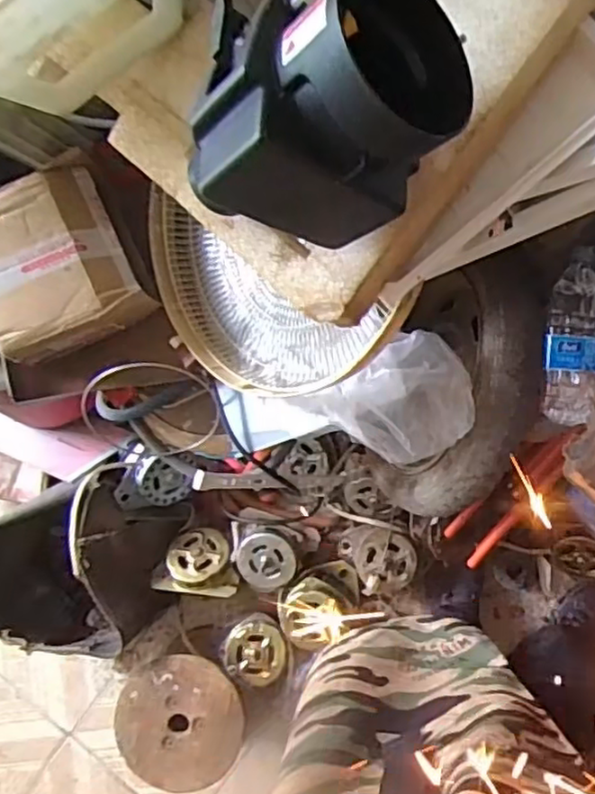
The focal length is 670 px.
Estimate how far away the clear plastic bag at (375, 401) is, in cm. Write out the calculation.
Opposite edges: (307, 413), (441, 337)
Real span ~ 20.1 cm
Apparent span = sqrt((441 - 307)**2 + (413 - 337)**2) = 154 px
Distance = focal length * real span / apparent span = 670 * 20.1 / 154 = 87.4 cm
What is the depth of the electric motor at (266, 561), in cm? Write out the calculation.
Opposite edges: (233, 560), (298, 560)
Real span ~ 12.1 cm
Apparent span = 298 - 233 = 65 px
Distance = focal length * real span / apparent span = 670 * 12.1 / 65 = 124.7 cm
